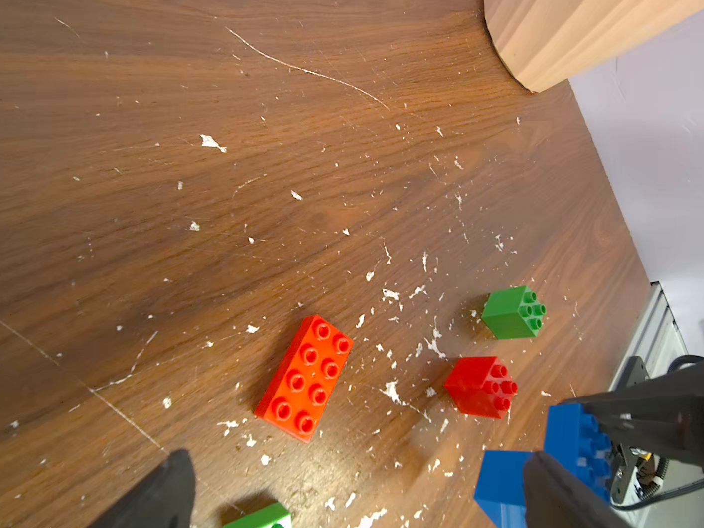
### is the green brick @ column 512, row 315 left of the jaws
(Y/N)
N

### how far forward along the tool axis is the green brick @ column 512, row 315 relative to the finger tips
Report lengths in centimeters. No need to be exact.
Depth-wise, along the approach, the green brick @ column 512, row 315 lies in front of the fingers by 18cm.

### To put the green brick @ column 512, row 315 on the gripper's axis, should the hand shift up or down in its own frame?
To aim directly at the green brick @ column 512, row 315, the end effector must shift, in its own frame, down.

